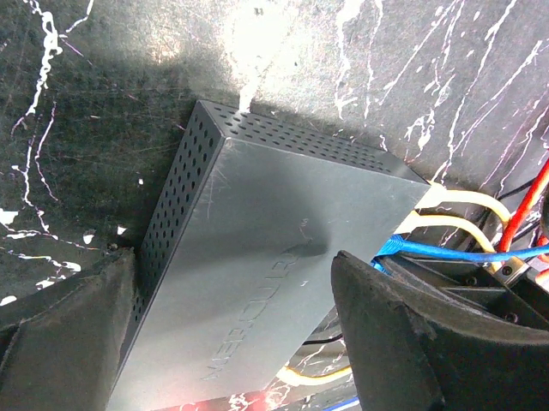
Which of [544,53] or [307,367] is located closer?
[544,53]

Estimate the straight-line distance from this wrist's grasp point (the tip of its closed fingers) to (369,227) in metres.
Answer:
0.058

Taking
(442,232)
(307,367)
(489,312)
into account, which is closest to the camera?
(489,312)

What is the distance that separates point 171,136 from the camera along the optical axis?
0.391ft

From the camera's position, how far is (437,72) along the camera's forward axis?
0.154 metres

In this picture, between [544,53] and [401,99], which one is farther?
[544,53]

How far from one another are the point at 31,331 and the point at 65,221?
6.2 cm

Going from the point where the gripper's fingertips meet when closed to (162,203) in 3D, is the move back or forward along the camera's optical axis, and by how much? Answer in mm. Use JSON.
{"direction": "back", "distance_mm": 19}

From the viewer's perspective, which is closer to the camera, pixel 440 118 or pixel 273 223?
pixel 273 223

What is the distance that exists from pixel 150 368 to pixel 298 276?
0.250 feet

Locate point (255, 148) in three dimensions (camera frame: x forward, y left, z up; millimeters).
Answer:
(105, 6, 16)

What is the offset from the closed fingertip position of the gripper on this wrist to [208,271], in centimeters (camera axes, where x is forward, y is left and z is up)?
(-1.7, 0.7, -0.4)

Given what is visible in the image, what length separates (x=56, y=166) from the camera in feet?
0.354

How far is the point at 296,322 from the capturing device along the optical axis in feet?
0.611

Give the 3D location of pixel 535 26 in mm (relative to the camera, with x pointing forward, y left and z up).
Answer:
(162, -106, 73)

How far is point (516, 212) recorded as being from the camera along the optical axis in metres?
0.246

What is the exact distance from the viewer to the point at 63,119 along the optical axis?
0.100m

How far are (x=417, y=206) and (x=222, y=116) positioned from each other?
0.433ft

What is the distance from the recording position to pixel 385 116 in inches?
6.19

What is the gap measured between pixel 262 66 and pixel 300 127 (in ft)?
0.100

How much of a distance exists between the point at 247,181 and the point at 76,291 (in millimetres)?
56

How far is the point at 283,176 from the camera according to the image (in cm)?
11.7

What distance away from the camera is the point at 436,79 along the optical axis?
156 millimetres

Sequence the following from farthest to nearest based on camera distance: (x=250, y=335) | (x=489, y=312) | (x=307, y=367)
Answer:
1. (x=307, y=367)
2. (x=489, y=312)
3. (x=250, y=335)

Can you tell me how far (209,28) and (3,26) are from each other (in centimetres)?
5.1

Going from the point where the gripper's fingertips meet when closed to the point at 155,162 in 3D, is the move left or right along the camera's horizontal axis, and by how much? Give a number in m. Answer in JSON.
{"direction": "left", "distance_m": 0.023}

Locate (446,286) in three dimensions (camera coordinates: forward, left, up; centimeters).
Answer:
(22.0, -9.7, -4.6)
